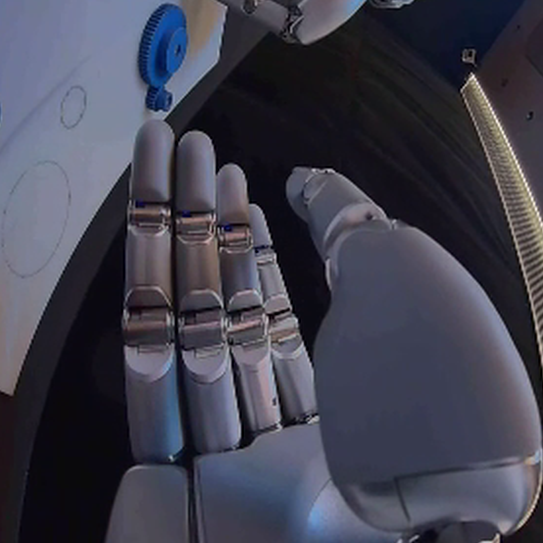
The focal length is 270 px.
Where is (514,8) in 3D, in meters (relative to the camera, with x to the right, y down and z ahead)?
(2.364, -2.263, 1.392)

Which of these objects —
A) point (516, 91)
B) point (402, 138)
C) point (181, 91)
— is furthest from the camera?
point (516, 91)

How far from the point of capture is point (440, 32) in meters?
2.005

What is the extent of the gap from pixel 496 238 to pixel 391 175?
991 mm

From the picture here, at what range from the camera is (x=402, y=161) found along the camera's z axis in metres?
1.129

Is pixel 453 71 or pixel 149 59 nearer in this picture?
pixel 149 59

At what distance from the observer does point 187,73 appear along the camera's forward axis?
0.281 metres

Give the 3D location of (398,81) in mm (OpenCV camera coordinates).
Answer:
(864, -1108, 1542)

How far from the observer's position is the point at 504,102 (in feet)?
5.469

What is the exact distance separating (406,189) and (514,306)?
940 millimetres

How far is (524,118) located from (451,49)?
116.5cm

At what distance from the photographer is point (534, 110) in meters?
1.303

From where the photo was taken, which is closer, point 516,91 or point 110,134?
point 110,134

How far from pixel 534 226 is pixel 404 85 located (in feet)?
4.290

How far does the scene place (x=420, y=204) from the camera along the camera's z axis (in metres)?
1.053

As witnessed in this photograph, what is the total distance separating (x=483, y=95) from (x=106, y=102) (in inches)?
130.52

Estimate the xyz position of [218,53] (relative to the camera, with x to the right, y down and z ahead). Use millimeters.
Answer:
(-88, -251, 338)

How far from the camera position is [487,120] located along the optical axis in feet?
6.251

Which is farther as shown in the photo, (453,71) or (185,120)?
(453,71)

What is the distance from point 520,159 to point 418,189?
1459 mm

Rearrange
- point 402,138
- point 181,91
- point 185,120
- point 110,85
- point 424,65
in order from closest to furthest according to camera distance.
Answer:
point 110,85 < point 181,91 < point 185,120 < point 402,138 < point 424,65

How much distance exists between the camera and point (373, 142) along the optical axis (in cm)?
108.8

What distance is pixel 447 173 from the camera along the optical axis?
4.263 feet
